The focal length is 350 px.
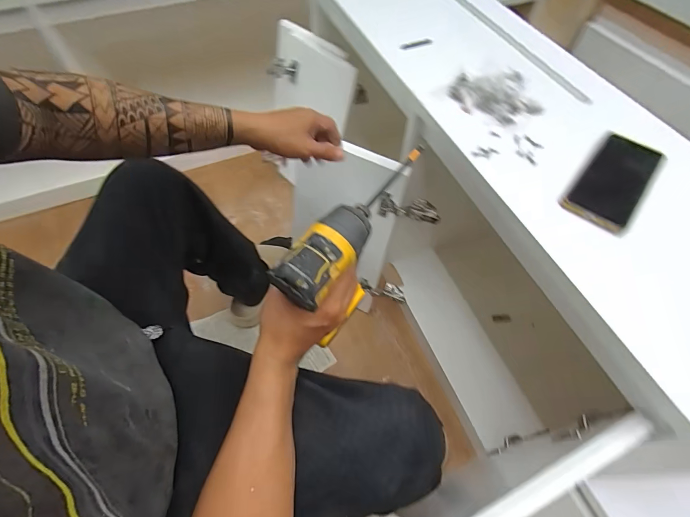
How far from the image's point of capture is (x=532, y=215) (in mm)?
445

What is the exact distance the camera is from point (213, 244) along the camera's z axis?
682 mm

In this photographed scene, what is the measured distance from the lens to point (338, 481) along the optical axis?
34.6 cm

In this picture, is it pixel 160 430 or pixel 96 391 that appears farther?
pixel 160 430

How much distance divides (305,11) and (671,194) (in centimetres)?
104.2

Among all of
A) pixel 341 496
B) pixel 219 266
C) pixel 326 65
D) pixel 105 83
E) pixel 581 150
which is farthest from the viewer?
pixel 326 65

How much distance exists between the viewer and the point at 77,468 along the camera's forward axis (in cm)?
25.6

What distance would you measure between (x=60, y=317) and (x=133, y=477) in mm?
154

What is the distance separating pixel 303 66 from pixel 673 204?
893 mm

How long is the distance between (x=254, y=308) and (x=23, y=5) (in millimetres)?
851

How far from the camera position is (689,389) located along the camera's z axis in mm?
334

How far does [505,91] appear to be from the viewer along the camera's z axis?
1.792 ft

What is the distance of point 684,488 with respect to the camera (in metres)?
0.537

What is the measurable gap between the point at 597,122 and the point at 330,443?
57.4cm

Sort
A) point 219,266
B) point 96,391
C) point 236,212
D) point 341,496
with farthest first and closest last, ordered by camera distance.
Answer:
point 236,212 > point 219,266 > point 341,496 > point 96,391

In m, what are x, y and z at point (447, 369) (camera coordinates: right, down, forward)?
(0.281, 0.305, 0.972)

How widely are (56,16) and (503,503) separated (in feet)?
4.022

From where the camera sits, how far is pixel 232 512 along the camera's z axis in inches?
11.66

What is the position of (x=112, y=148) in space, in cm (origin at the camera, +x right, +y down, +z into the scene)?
(-27.5, -13.0, 41.8)

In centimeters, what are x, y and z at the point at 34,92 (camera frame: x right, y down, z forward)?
(-30.2, -16.2, 34.3)

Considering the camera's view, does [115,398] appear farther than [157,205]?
No

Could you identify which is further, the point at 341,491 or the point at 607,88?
the point at 607,88

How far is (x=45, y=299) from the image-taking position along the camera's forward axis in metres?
0.303
